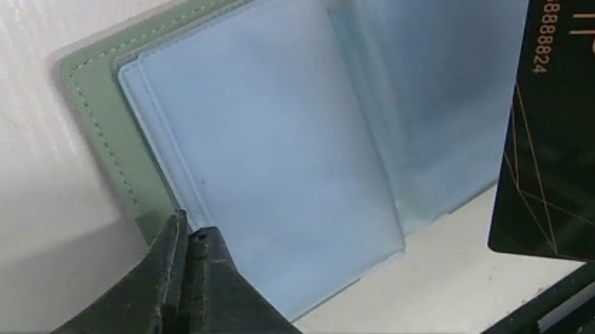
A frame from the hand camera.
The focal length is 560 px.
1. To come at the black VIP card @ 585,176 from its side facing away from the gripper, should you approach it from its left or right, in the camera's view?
Right
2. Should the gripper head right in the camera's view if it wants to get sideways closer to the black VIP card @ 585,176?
Yes
